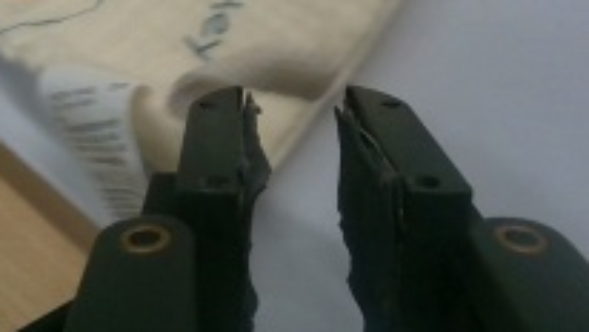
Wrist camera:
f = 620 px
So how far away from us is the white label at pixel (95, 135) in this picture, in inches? Roughly 5.2in.
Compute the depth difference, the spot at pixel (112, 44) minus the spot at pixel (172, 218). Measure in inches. It's 3.2in farther away.
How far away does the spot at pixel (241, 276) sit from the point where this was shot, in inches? 3.0in from the camera.
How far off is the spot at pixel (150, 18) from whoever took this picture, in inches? Maybe 6.2in.
